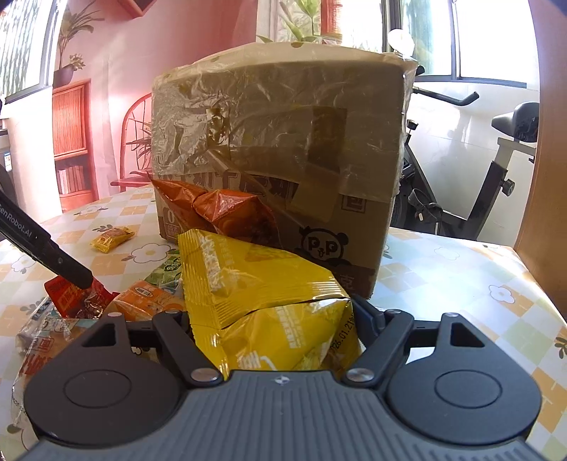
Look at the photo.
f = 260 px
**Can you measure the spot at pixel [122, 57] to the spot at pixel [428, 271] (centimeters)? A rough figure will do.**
113

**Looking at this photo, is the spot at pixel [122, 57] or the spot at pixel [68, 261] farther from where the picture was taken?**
spot at pixel [122, 57]

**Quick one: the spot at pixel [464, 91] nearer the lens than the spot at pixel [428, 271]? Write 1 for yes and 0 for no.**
0

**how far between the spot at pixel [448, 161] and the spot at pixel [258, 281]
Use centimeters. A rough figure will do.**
137

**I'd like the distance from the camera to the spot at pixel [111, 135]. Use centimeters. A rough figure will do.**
81

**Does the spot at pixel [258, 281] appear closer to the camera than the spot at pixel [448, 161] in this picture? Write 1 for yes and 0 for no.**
1

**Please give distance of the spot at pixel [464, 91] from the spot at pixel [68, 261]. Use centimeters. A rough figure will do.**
143

